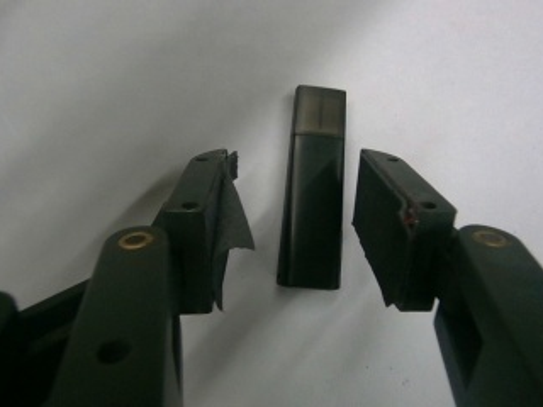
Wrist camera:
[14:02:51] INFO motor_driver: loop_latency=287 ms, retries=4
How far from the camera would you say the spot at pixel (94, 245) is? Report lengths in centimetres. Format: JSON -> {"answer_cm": 11.0}
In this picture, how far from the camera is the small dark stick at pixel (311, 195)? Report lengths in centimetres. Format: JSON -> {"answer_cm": 10.9}
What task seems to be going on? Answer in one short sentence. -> A gripper seems to be lining up to grasp a small dark object.
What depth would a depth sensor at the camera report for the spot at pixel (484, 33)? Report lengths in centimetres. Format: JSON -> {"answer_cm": 13.1}
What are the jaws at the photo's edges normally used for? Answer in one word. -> Gripping
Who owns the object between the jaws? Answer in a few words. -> Can't tell from the photo.
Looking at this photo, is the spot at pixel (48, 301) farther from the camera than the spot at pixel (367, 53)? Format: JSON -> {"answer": false}
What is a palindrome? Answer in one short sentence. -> A palindrome is a word or phrase that reads the same forwards and backwards.
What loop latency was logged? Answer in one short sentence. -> The logged loop latency was 287 ms.
